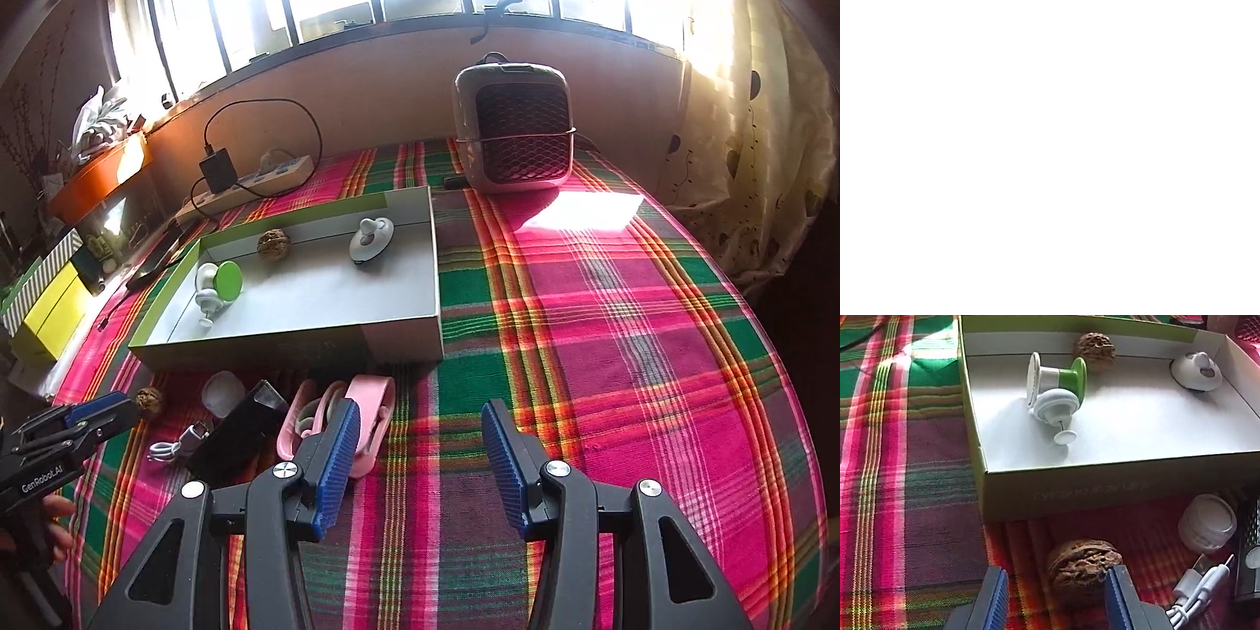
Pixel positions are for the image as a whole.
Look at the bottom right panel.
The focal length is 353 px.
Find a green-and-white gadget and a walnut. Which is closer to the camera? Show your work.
Green-and-white gadget: pixel (1055, 389), depth ≈ 18.9 cm
Walnut: pixel (1095, 346), depth ≈ 23.0 cm
Comparison: 18.9 < 23.0
Closer: green-and-white gadget
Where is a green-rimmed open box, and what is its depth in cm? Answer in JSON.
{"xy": [1142, 487], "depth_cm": 16.5}
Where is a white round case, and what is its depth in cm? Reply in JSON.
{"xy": [1206, 524], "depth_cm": 15.6}
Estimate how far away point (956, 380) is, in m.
0.222
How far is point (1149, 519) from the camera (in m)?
0.175
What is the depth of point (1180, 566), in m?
0.159
